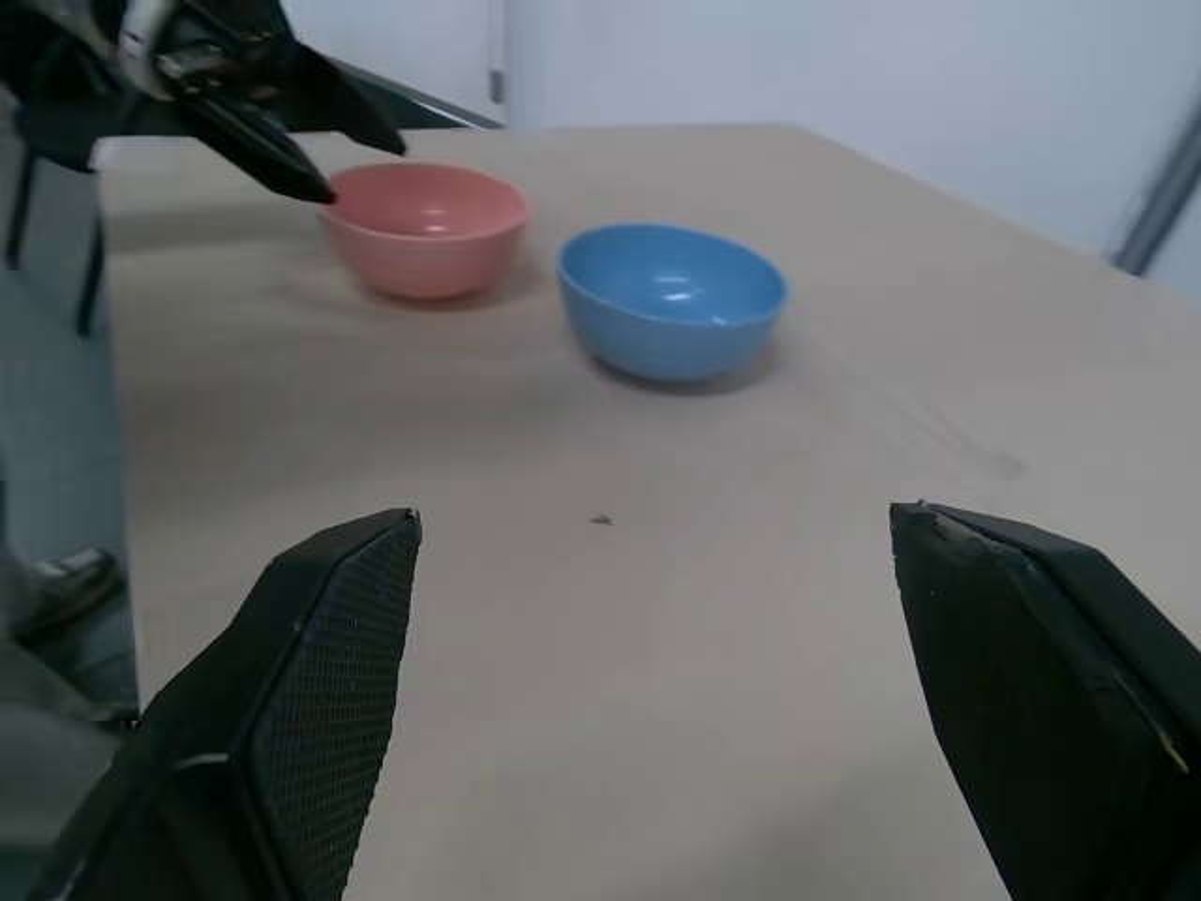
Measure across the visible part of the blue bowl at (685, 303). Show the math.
Actual span ≈ 12.1 cm
Edge pixels: (563, 303), (783, 303)
Apparent span = 783 - 563 = 220 px
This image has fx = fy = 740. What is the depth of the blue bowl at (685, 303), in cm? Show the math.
Distance = focal length × actual span / apparent span = 740 × 12.1 / 220 = 40.7 cm
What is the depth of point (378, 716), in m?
0.084
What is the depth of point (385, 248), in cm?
39.5
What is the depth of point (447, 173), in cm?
48.5
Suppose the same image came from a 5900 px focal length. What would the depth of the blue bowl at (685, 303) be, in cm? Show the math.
Distance = focal length × actual span / apparent span = 5900 × 12.1 / 220 = 324.5 cm
